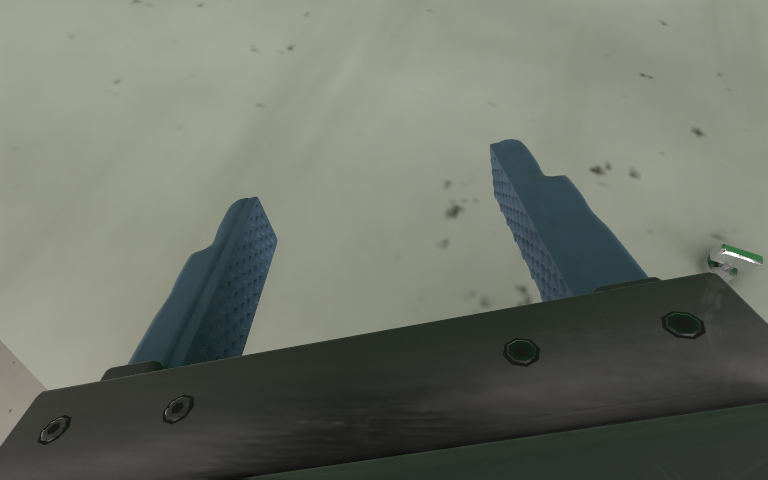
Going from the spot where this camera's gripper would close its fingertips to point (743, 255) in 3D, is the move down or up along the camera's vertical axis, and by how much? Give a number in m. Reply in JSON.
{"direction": "down", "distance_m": 0.026}

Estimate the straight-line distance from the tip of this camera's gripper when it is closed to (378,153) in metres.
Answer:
0.202

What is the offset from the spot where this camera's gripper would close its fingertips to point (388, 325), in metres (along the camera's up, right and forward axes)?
(-0.070, 0.005, 0.124)

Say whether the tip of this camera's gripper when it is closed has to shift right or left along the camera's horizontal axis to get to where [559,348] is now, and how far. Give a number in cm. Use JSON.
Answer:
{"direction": "right", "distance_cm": 2.6}

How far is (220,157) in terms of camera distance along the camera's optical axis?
0.331 metres

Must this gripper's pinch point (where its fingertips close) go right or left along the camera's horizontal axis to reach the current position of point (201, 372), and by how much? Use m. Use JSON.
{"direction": "left", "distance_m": 0.027}

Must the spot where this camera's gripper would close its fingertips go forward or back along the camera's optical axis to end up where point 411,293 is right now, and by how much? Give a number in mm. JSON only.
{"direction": "forward", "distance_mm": 136}

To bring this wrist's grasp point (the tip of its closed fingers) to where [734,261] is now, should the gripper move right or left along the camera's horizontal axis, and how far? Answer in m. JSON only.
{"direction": "right", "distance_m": 0.246}

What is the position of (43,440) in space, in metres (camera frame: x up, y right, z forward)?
(-0.030, -0.051, 0.065)

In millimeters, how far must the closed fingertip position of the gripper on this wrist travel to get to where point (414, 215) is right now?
170

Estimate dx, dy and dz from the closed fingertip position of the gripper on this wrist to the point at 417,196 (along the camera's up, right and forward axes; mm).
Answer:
(17, 28, 177)

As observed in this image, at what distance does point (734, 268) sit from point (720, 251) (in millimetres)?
27

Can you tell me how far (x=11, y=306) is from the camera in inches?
10.28

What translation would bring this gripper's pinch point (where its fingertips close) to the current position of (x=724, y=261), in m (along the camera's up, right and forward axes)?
(-0.031, 0.241, 0.152)

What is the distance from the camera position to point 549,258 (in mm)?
93

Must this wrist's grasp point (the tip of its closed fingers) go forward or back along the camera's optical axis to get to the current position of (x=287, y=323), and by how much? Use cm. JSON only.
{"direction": "forward", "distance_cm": 11.9}

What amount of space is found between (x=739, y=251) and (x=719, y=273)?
21 millimetres

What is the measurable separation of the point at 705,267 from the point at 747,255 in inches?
1.02

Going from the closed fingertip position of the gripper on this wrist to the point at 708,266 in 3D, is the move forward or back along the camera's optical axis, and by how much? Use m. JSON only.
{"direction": "forward", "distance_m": 0.161}

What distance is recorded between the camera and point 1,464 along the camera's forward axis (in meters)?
0.064
